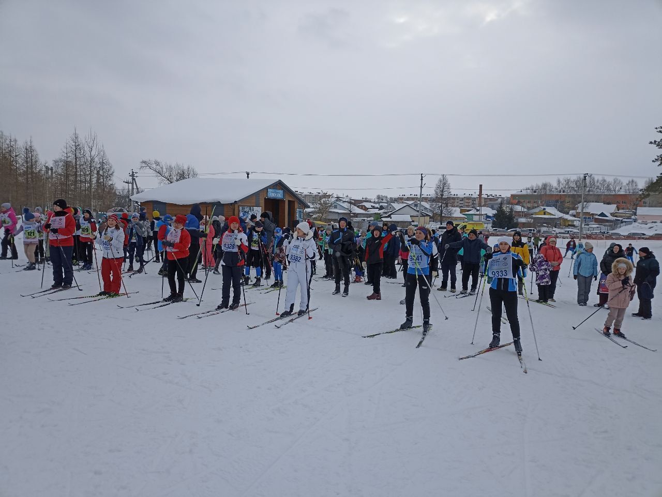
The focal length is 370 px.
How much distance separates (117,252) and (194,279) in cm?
266

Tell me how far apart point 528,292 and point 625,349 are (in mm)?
5506

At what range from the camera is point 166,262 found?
989 centimetres

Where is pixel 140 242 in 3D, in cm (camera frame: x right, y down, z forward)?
(-620, -19, 1200)

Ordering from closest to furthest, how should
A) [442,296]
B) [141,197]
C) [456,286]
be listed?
1. [442,296]
2. [456,286]
3. [141,197]

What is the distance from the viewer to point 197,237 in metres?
10.3

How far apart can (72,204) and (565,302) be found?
3928 centimetres

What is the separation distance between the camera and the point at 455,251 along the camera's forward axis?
10.7 meters

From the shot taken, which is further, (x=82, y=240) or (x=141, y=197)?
(x=141, y=197)

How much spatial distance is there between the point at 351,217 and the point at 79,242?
57354 mm

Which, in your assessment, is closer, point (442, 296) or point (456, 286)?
point (442, 296)

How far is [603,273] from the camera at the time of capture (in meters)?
9.77

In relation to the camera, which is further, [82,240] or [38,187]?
[38,187]

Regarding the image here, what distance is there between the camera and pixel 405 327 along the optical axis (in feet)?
22.0

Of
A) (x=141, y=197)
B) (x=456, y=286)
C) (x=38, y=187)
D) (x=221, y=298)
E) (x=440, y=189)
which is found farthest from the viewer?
(x=440, y=189)

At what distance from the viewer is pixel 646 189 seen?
75.1ft

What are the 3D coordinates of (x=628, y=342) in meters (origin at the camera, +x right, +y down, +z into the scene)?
(5.48, 1.73, 6.79)

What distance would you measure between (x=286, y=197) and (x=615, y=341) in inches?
788

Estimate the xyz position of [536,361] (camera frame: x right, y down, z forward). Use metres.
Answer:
(3.10, 1.71, 5.57)

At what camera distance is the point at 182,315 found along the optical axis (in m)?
6.94

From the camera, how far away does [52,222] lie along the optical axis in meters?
8.21

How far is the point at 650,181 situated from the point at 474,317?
25.5 metres

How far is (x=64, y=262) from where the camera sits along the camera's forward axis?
842 cm
